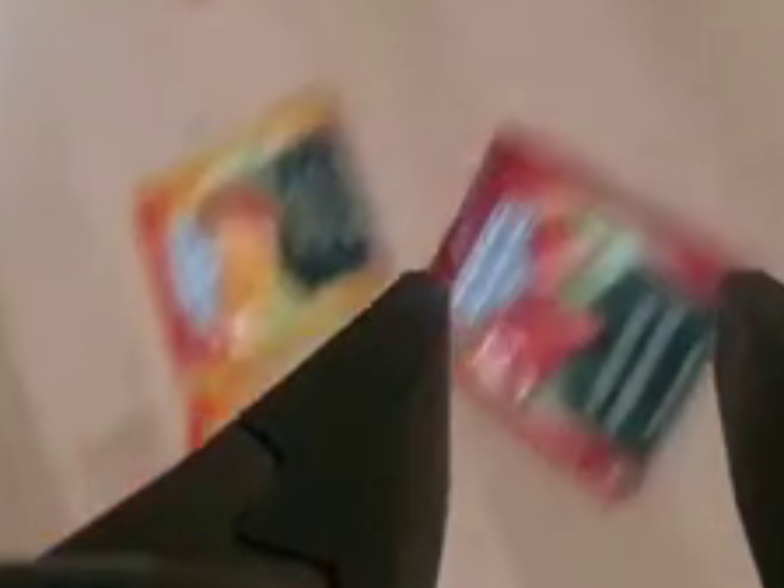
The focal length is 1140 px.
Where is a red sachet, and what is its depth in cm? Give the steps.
Pixel: (575, 337)
Opposite edges: (447, 245), (691, 389)
Span in pixels = sqrt((691 - 447)**2 + (389 - 245)**2) = 283 px
Physical span ~ 7.4 cm
Depth = focal length * physical span / span in pixels = 1140 * 7.4 / 283 = 29.8 cm
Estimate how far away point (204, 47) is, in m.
0.352
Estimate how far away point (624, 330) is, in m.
0.279
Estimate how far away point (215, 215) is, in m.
0.338
